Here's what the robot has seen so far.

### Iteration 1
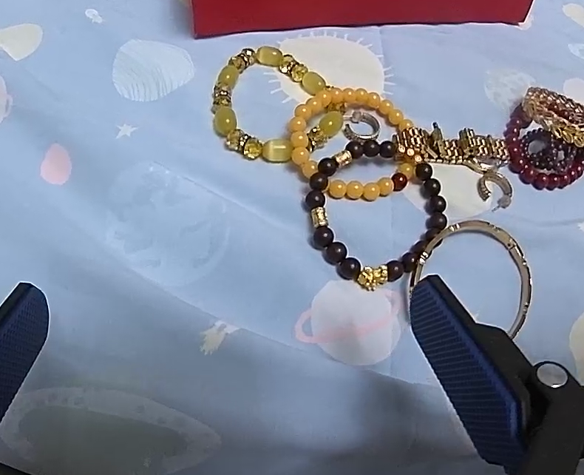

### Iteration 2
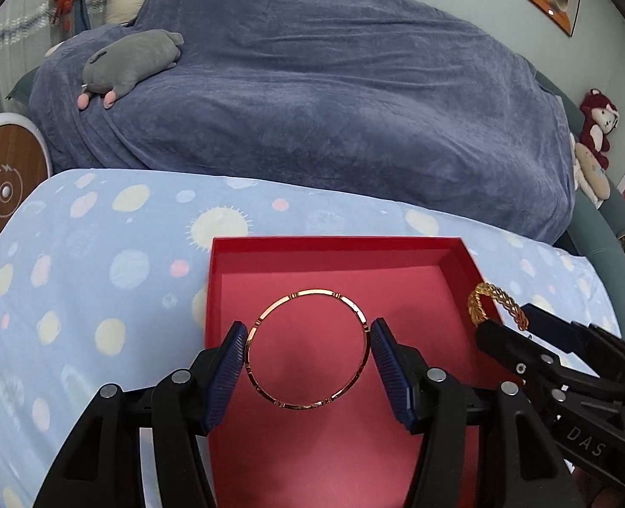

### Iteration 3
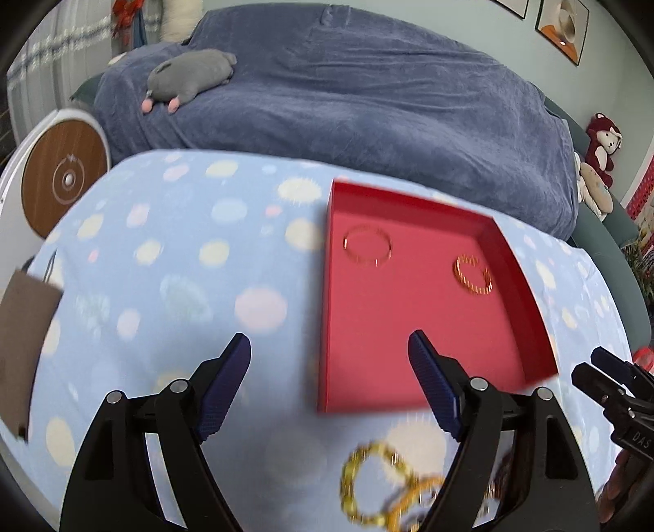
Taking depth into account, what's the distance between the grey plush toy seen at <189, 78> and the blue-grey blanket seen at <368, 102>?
71.5 cm
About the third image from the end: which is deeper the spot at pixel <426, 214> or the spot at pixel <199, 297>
The spot at pixel <426, 214>
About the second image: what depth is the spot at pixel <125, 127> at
57.7 cm
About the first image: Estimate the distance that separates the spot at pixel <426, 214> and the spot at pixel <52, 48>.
22.6 cm
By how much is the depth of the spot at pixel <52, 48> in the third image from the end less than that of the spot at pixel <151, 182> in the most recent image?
8.9 cm
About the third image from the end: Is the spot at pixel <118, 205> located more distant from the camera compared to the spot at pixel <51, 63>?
No
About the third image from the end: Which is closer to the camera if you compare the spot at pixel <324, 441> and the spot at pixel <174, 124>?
The spot at pixel <324, 441>
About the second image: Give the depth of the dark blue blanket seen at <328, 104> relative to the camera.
64.4 cm
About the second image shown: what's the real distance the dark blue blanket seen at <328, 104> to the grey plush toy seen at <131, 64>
68.3 cm
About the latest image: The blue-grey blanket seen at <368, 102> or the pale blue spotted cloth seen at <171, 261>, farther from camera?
The blue-grey blanket
